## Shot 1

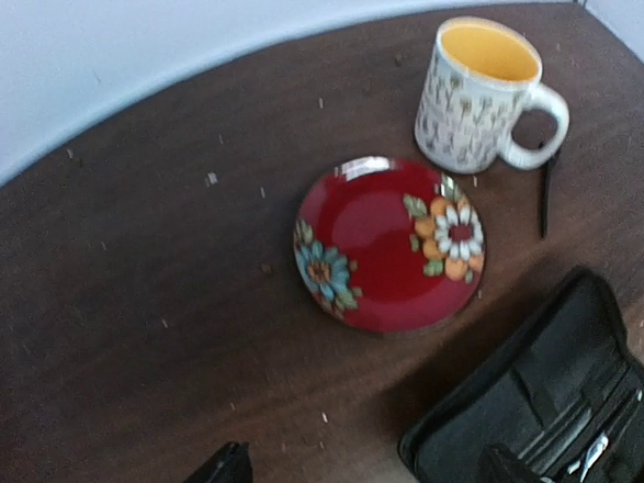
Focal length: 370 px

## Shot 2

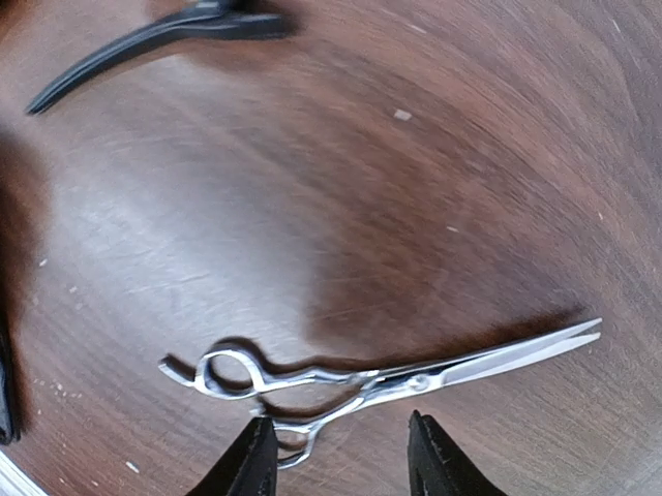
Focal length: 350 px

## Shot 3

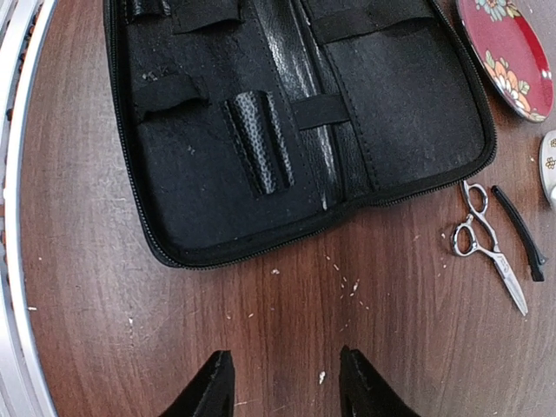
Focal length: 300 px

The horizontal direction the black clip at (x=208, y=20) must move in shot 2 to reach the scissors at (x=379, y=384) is right.
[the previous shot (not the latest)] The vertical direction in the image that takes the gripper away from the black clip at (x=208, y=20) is down.
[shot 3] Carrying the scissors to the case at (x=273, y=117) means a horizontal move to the left in the frame.
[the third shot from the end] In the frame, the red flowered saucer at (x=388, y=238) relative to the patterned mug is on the left.
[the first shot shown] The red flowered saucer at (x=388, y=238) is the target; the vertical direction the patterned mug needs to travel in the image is down.
